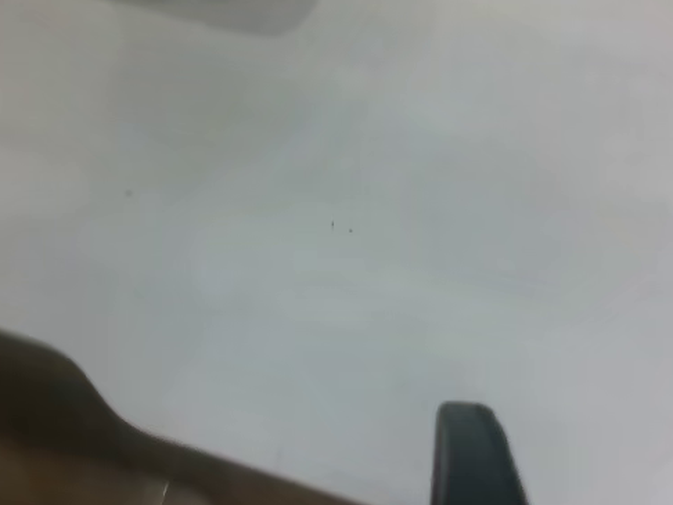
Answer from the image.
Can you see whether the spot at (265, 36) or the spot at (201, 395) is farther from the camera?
The spot at (265, 36) is the farther one.
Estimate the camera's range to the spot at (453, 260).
Somewhere near 43.7cm.
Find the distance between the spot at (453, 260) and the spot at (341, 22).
Around 14.9cm.
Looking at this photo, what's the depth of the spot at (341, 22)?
47.3cm, roughly.
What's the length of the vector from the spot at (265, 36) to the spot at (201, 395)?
20.1cm
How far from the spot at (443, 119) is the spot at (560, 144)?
My estimate is 6.3cm.
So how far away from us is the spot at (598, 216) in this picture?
45.1cm or so.
